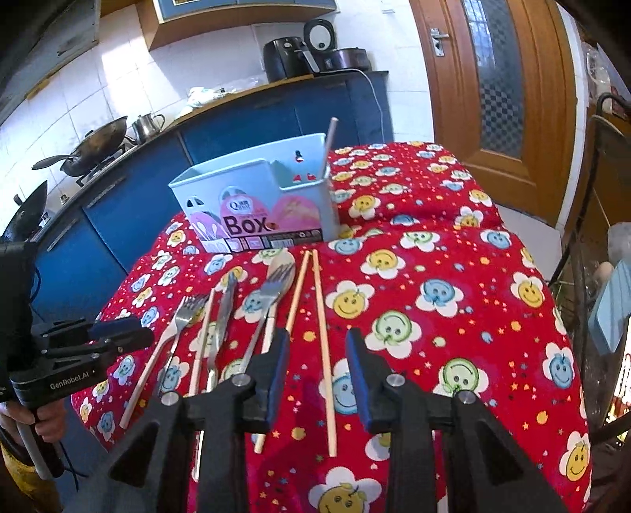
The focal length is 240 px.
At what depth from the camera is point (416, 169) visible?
34.1cm

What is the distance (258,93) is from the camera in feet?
2.239

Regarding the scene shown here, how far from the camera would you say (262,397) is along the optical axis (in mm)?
70

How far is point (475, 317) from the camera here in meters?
0.150

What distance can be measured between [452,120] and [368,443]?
1488mm

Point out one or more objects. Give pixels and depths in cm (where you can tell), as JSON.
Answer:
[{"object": "wooden chopstick", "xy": [322, 315], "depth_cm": 18.8}, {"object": "wok", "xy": [90, 146]}, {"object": "wooden door", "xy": [497, 79]}]

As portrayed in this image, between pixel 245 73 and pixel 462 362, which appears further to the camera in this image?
pixel 245 73

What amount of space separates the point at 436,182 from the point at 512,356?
0.263m

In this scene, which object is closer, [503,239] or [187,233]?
[503,239]

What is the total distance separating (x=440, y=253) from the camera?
0.669 ft

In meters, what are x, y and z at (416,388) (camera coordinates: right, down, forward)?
(0.034, 0.039, 0.072)

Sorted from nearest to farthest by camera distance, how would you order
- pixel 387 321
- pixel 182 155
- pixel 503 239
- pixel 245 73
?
pixel 387 321 → pixel 503 239 → pixel 182 155 → pixel 245 73

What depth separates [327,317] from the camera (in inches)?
7.42

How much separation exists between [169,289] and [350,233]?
0.246m

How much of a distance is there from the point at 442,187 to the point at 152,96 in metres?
1.298

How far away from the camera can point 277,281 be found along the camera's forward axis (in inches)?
8.52

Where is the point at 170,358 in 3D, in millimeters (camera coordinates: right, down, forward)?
(-142, 82, 194)

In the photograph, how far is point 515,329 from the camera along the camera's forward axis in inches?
5.15
